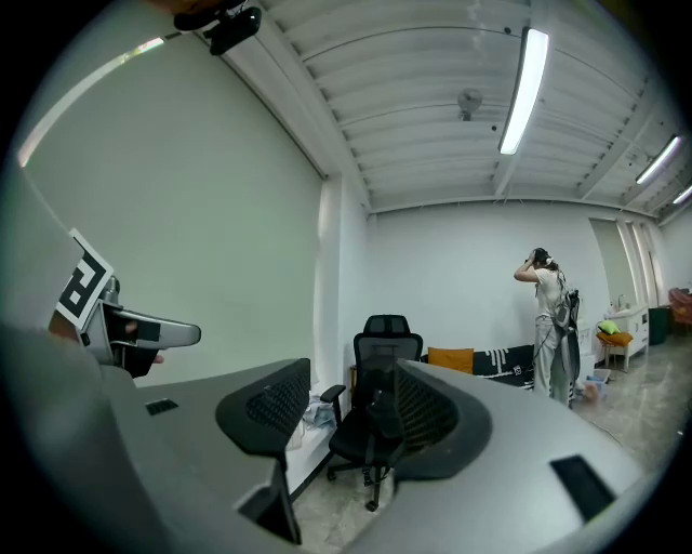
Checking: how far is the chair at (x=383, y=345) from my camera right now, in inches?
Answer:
48.4 in
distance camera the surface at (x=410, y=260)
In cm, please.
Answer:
228.3 cm
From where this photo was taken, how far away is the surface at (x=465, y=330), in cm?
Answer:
181.4 cm
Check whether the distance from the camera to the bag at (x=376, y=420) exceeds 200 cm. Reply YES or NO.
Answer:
NO
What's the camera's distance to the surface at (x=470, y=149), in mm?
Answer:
1404 mm
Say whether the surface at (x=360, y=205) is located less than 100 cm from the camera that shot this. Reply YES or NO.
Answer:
NO
